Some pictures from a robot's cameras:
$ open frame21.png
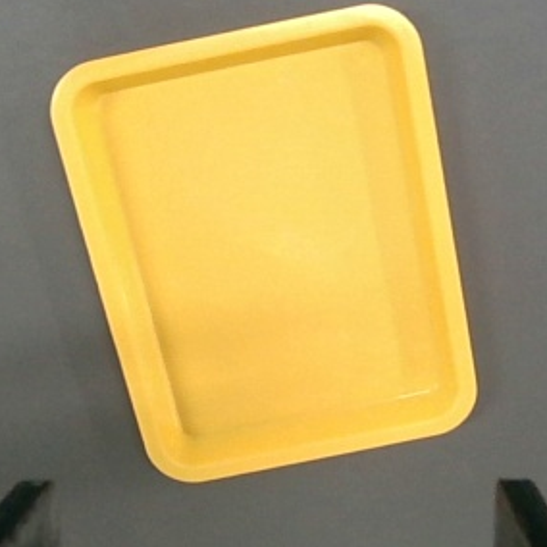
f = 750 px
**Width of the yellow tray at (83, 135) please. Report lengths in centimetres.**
26.7 centimeters

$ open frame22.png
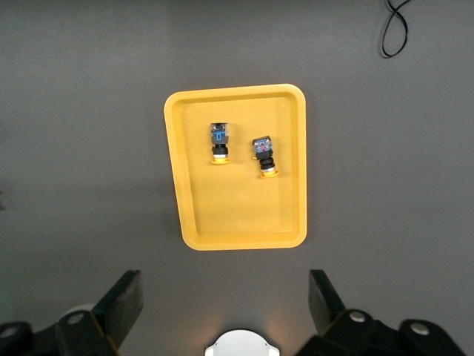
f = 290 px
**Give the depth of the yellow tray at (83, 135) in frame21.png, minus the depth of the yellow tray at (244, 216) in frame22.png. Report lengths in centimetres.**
-9.3 centimeters

